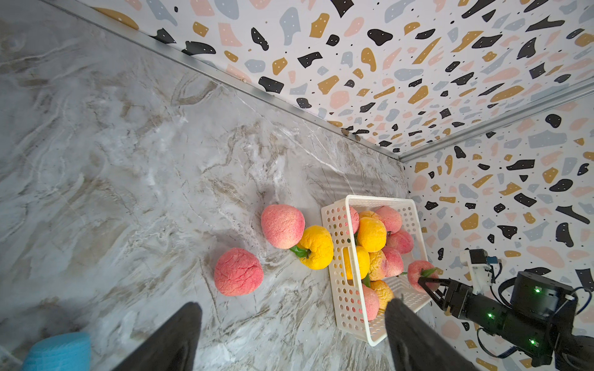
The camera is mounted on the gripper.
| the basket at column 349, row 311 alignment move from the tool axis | 10.5cm right, then 27.3cm down. |
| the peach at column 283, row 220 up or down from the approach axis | Down. |
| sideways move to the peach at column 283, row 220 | 1.5cm left. |
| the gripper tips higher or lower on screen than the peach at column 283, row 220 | Lower. |
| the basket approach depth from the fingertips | 19.2cm. |
